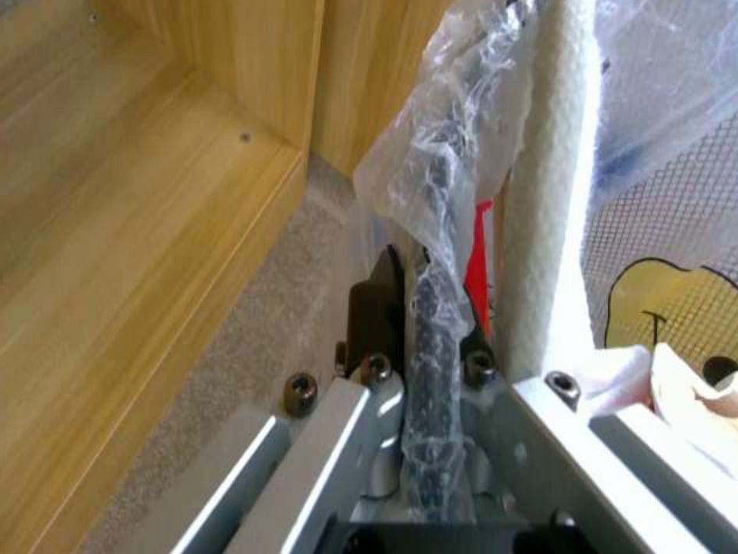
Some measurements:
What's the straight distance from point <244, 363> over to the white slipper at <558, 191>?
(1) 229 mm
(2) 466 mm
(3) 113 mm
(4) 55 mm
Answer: 2
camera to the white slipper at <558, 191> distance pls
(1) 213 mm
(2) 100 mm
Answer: 2
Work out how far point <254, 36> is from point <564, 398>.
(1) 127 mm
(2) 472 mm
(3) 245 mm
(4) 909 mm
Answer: 2
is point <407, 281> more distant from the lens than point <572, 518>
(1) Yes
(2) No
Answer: 1
